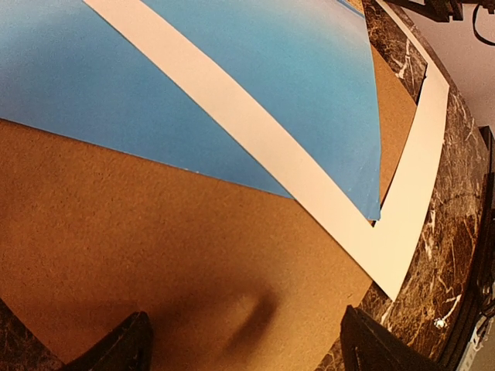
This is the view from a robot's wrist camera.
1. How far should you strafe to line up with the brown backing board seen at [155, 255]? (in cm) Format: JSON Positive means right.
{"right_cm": -3.8}
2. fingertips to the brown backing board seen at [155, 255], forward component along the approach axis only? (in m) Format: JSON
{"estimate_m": 0.020}
